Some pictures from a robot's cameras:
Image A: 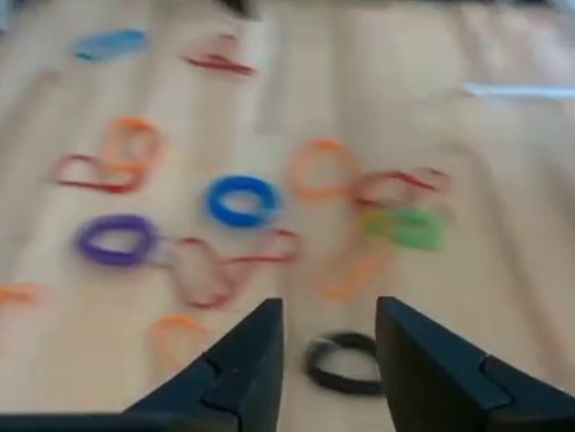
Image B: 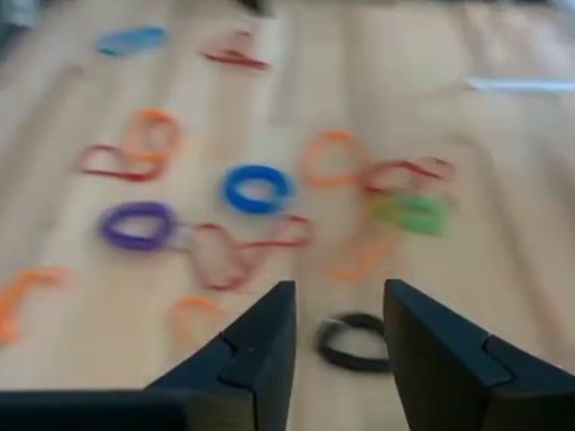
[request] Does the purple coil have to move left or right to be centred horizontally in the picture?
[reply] Right.
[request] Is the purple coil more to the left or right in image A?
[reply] Left.
